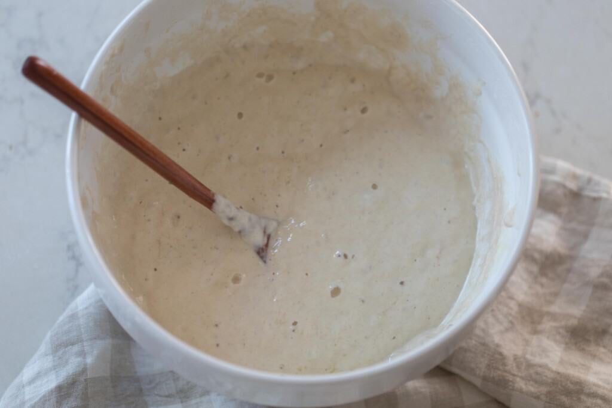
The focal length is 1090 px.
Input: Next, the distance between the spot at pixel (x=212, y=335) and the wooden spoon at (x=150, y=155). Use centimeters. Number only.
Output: 11.8
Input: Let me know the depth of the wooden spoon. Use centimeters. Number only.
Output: 57.7
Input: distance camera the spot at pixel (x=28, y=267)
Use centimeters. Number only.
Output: 68.4
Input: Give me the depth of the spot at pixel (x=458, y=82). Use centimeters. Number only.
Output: 67.4
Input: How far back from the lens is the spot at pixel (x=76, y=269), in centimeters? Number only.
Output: 68.9
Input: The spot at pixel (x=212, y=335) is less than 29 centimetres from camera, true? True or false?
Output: False.
